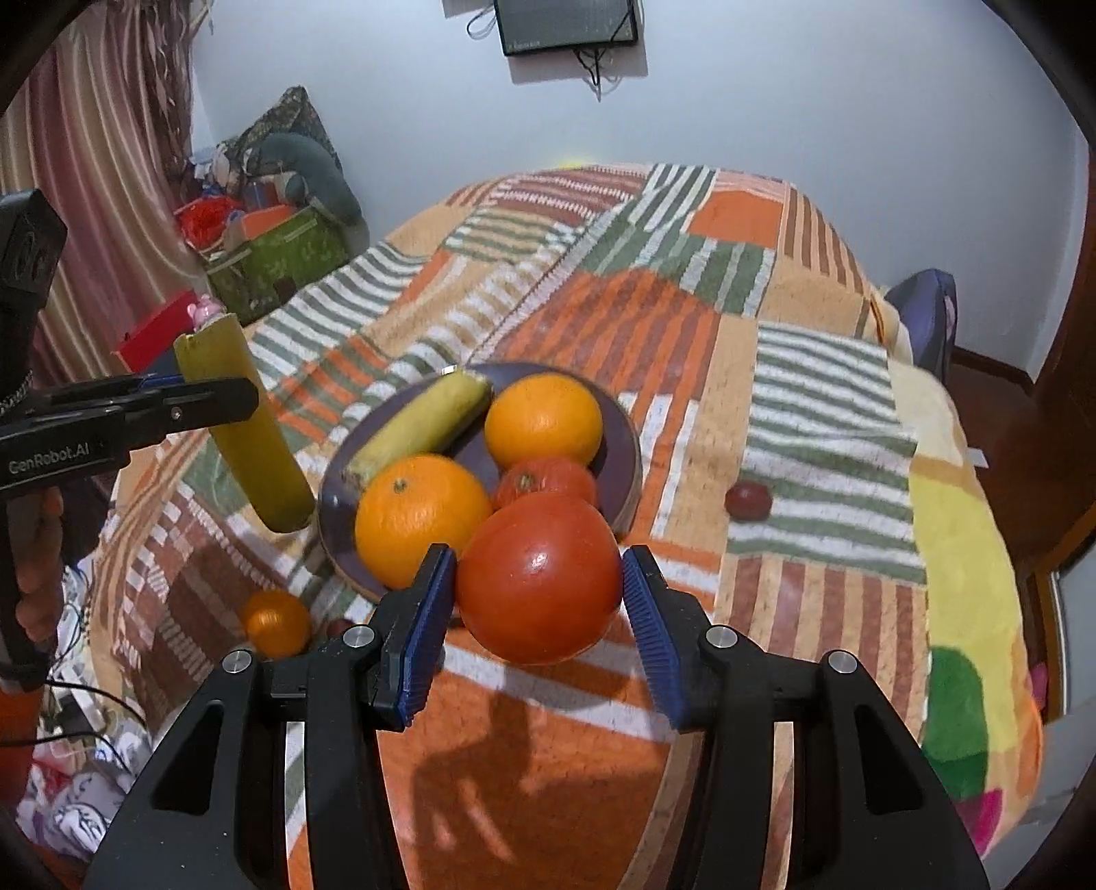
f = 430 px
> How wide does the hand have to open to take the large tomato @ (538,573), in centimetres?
My estimate is 4.5 centimetres.
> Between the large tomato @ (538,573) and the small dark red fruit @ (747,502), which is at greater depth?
The more distant is the small dark red fruit.
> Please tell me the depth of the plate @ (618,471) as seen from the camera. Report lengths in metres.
About 0.227 metres.
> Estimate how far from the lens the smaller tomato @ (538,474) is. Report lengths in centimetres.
It's about 18.6 centimetres away.
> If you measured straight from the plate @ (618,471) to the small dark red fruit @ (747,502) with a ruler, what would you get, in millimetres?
I get 74 millimetres.
